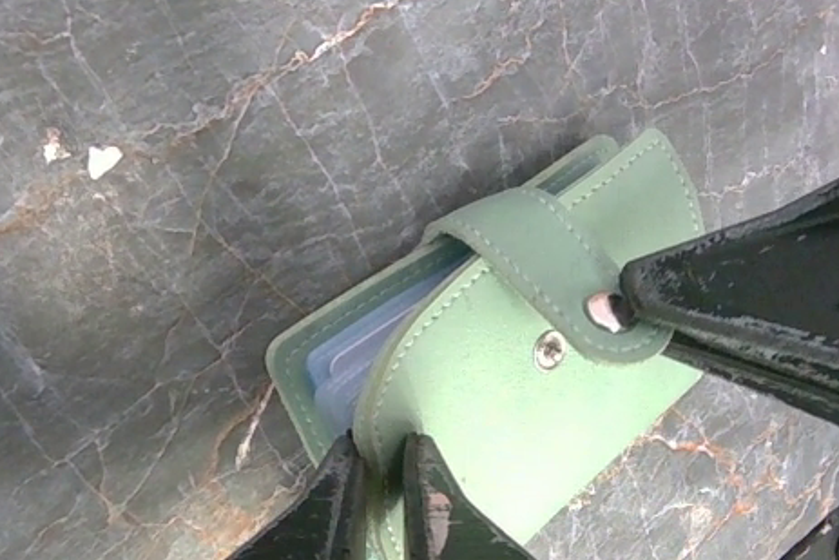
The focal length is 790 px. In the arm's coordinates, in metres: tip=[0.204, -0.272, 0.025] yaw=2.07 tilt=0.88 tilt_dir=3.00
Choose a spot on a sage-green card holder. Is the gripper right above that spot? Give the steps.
Sage-green card holder: at (531, 390)
Spot straight below the gripper: (327, 428)
Gap right in the image ≈ 0.035 m
Gap up in the image ≈ 0.008 m
Image right, in the arm's axes = (cos(yaw), sin(yaw)) = (cos(2.07), sin(2.07)) = (-0.479, 0.878)
Image up, in the arm's axes = (-sin(yaw), cos(yaw)) = (-0.878, -0.479)
Move = gap right · image right + gap up · image up = 0.035 · (-0.479, 0.878) + 0.008 · (-0.878, -0.479) = (-0.024, 0.027) m
Goal = tip + move = (0.204, -0.272) + (-0.024, 0.027) = (0.180, -0.245) m
Distance to move = √((-0.024)² + 0.027²) = 0.036 m
Lined up (within 0.02 m)? 0.036 ≥ 0.02, so no
